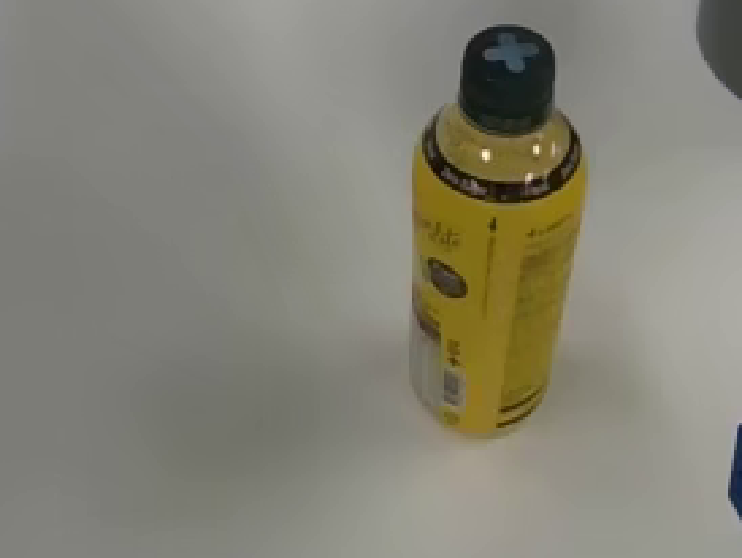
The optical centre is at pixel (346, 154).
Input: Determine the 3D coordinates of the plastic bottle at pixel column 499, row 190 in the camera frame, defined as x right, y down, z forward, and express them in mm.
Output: [51, 12, 357]
